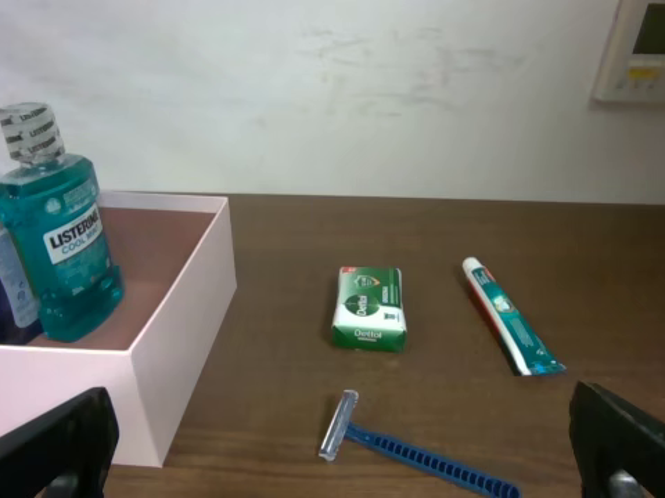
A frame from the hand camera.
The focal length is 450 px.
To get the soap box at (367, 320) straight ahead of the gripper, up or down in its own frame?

down

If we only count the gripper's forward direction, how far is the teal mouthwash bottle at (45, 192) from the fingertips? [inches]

8.5in

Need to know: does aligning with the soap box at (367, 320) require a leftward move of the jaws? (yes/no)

no

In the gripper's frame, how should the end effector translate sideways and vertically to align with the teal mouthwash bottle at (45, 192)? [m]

0.195m left / 0.020m down

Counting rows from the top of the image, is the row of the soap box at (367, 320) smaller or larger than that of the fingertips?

smaller

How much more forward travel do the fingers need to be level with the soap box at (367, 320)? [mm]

220mm

